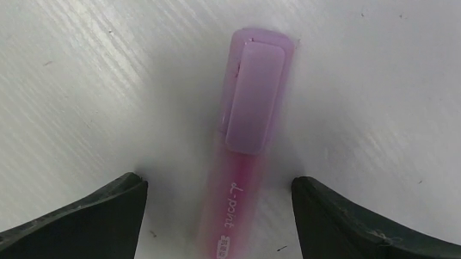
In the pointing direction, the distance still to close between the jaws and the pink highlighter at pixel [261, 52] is 17 mm.
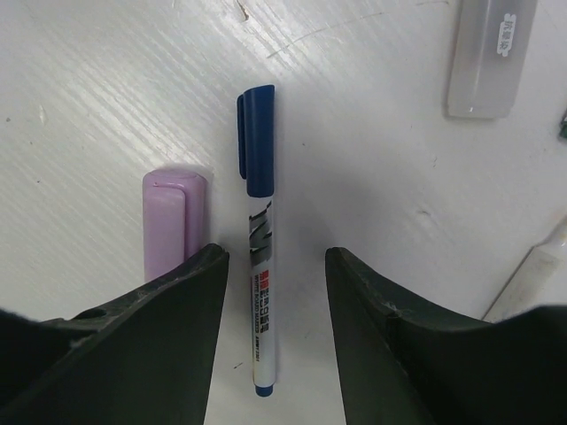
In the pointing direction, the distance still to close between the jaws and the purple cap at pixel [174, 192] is 6 mm.
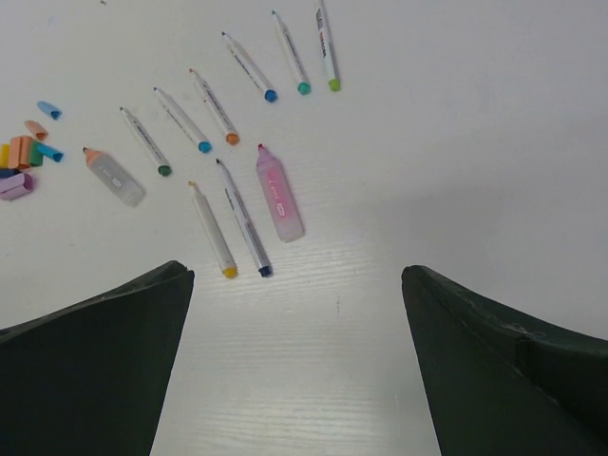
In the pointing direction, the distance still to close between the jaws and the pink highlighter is 176 mm.
